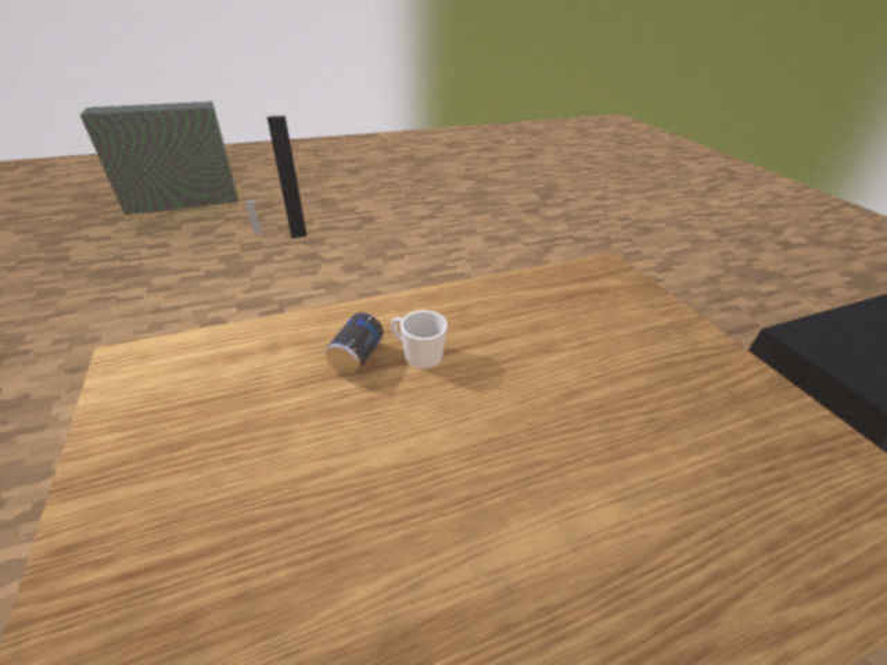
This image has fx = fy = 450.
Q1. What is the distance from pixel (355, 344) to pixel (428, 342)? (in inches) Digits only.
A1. 5.3

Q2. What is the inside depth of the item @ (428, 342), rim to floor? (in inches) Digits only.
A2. 3.0

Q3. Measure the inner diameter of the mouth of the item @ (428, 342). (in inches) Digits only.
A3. 3.1

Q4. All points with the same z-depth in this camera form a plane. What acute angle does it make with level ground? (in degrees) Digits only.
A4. 51

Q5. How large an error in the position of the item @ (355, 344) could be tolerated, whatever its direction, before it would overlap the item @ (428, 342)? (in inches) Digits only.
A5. 0.7

